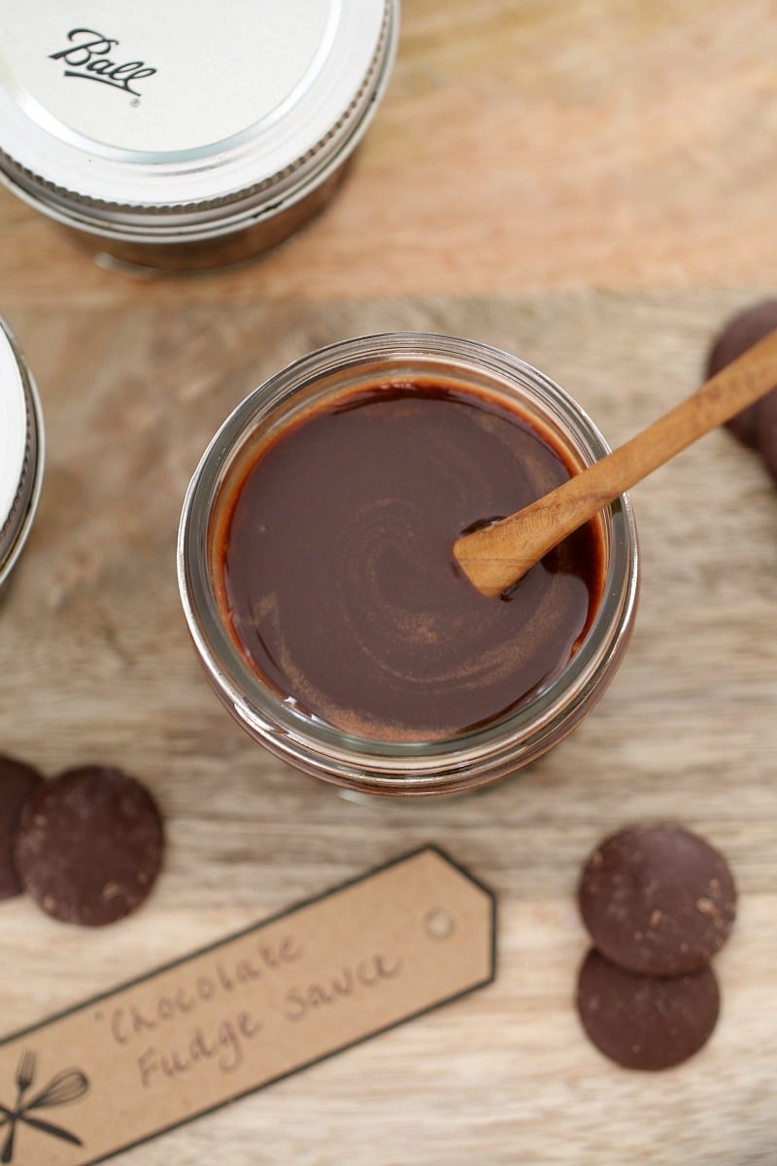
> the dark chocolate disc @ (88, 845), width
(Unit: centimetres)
3.0 cm wide.
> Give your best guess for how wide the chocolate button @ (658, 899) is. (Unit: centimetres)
Around 3.0 cm across.
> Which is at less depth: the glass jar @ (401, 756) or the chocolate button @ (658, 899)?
The glass jar is in front.
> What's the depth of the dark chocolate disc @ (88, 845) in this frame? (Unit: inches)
12.9 in.
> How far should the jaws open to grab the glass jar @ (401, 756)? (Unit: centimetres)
I'd estimate 7.9 cm.
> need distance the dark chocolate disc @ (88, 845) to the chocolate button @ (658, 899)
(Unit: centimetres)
About 10.9 cm, straight-line.
